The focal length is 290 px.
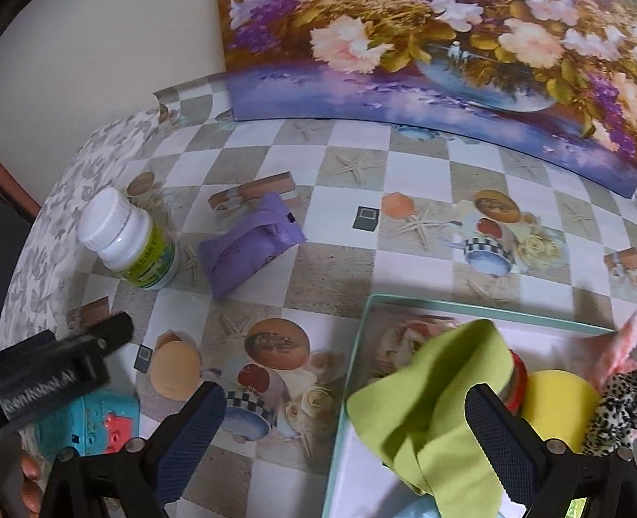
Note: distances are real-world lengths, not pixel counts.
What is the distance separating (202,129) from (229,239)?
250mm

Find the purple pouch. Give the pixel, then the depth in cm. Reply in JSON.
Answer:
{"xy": [249, 246], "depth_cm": 22.0}

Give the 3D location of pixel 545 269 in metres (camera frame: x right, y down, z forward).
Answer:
(0.210, 0.001, 0.208)

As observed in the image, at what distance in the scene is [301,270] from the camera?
0.783 feet

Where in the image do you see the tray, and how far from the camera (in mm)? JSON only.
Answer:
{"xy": [365, 325], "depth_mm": 190}

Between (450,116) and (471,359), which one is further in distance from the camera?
(450,116)

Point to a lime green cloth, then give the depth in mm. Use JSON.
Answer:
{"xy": [436, 410], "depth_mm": 128}

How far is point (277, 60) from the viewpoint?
28.1cm

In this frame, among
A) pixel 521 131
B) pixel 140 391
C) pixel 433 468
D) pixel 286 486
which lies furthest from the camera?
pixel 521 131

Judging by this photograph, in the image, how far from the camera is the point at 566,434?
0.381ft

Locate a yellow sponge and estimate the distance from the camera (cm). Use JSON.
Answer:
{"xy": [558, 400], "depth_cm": 13.0}

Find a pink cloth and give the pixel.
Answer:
(619, 344)

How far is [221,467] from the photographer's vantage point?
17.2 centimetres

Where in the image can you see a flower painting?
[455, 53]

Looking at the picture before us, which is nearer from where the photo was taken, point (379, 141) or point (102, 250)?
point (102, 250)

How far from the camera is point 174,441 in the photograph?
0.064 metres

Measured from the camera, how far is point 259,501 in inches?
6.16

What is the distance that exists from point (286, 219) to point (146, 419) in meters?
0.217

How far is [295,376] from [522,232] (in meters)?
0.244

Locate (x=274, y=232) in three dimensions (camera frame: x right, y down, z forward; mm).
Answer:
(-34, -20, 218)

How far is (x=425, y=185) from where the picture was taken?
0.861ft

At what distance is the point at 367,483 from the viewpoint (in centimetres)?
15.4

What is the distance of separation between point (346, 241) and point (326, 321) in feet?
0.233
